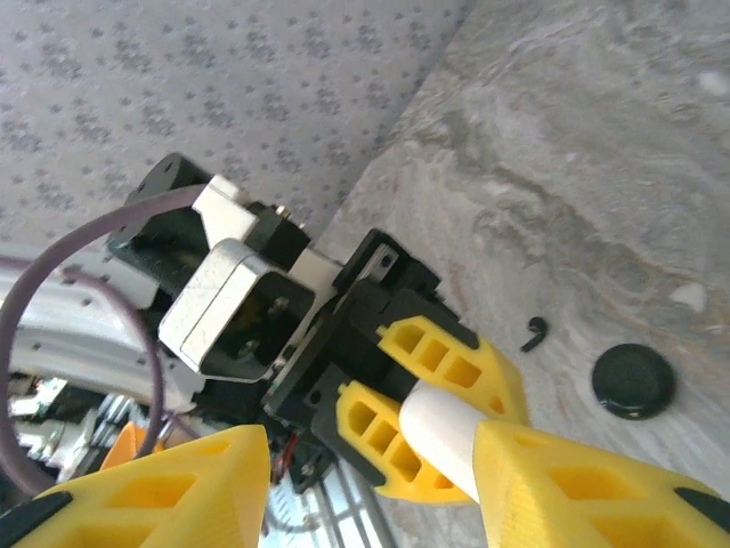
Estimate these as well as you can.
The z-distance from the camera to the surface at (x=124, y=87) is 0.599 metres.
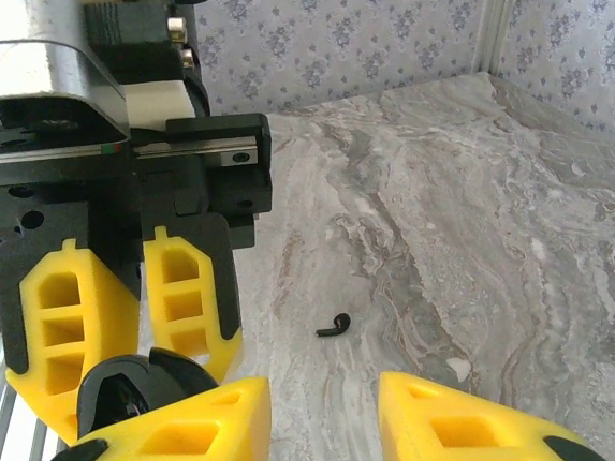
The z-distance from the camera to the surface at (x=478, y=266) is 0.422 metres.
